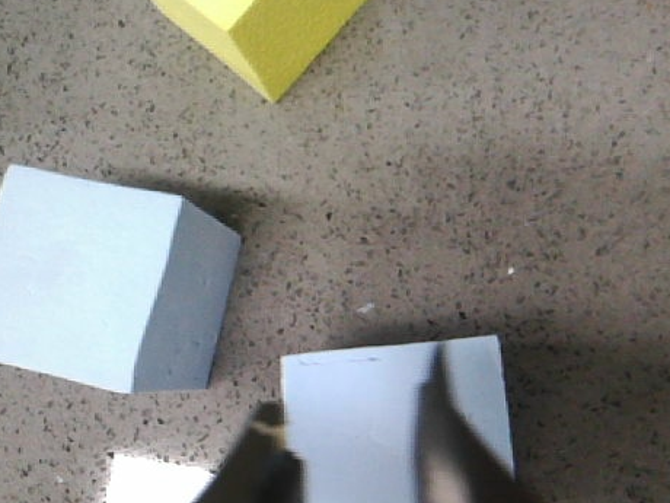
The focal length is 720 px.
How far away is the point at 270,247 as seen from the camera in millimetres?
269

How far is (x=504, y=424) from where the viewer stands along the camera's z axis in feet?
0.614

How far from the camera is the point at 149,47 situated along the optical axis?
0.953 ft

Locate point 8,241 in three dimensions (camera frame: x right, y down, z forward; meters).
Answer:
(-0.098, -0.003, 0.218)

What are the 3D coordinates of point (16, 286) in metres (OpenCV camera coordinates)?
(-0.095, 0.010, 0.215)

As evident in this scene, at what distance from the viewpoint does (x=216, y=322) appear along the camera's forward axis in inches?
10.28

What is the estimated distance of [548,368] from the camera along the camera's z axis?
24.6cm

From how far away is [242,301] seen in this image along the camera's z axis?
0.874 ft

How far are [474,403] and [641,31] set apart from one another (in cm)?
15.9

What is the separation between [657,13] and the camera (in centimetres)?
26.3

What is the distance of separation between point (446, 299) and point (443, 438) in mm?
156

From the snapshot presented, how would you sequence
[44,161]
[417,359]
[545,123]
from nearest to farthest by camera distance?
[417,359]
[545,123]
[44,161]

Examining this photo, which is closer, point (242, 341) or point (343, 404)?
point (343, 404)

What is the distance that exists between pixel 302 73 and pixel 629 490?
18.8 cm

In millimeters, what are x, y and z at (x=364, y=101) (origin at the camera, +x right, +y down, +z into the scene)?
(11, -57, 273)

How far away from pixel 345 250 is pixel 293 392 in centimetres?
8.0

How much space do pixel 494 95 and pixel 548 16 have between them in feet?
0.118

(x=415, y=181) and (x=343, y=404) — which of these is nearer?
(x=343, y=404)

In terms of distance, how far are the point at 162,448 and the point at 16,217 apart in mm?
98

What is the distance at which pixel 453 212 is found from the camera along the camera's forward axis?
0.854 ft

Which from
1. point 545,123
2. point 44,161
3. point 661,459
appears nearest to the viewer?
point 661,459

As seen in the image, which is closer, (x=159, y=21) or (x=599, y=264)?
(x=599, y=264)

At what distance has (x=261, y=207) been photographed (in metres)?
0.272
